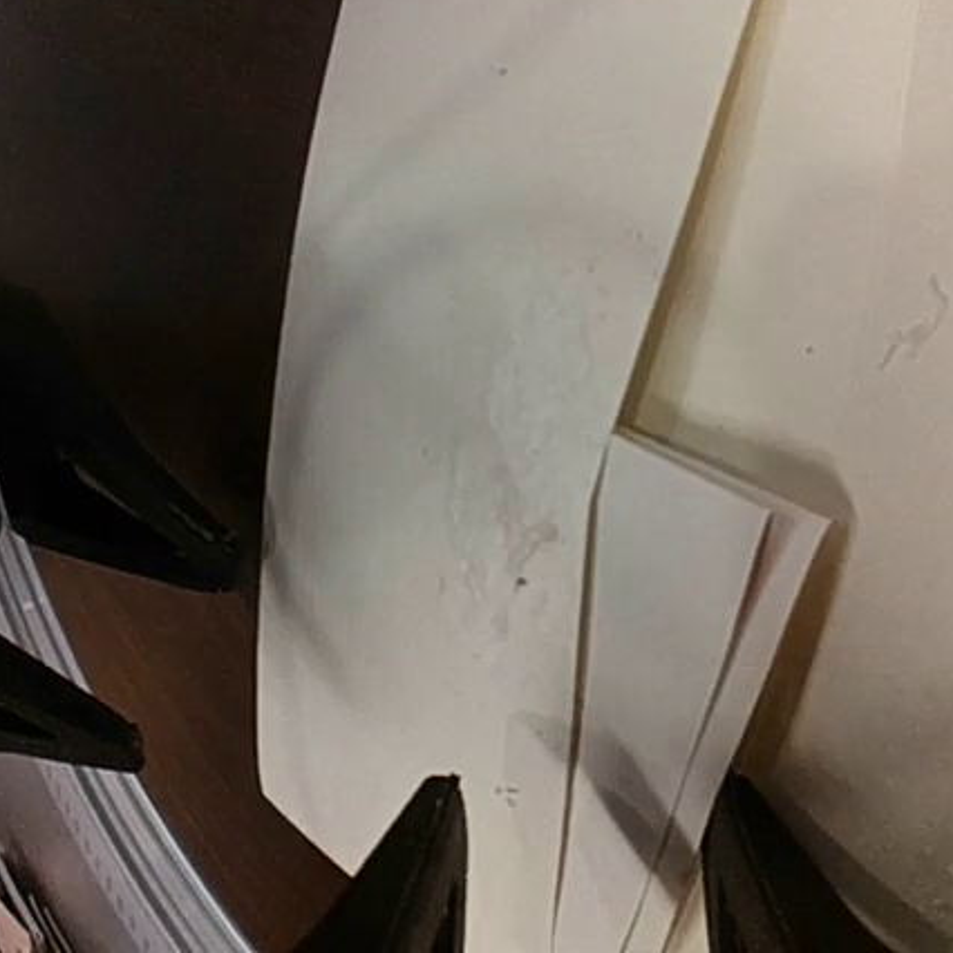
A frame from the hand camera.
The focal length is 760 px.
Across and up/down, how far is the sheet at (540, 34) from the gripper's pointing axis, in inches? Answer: Left: 0.3 in / up: 3.8 in.
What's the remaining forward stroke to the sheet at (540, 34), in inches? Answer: 2.3 in.
